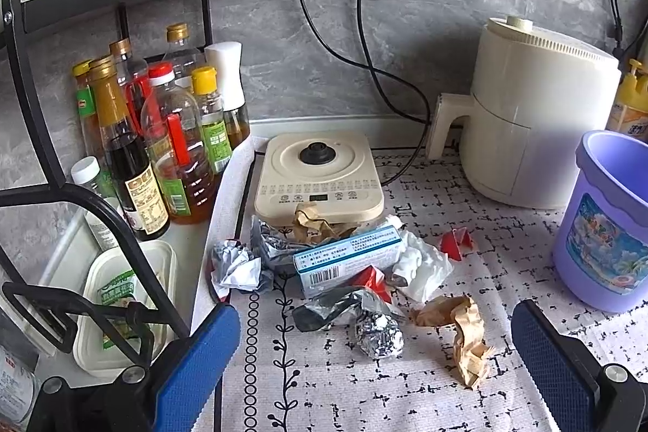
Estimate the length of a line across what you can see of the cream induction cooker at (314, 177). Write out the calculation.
Actual size ~ 17.0 cm
Endpoints: (259, 180), (377, 175)
Apparent size = sqrt((377 - 259)**2 + (180 - 175)**2) = 118 px
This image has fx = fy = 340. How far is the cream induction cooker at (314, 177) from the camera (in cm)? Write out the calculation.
Distance from the camera = focal length * actual size / apparent size = 340 * 17.0 / 118 = 49.0 cm
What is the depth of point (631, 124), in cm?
58.1
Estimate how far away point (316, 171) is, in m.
0.485
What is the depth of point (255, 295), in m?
0.344
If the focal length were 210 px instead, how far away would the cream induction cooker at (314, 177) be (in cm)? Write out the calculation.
Distance from the camera = focal length * actual size / apparent size = 210 * 17.0 / 118 = 30.3 cm
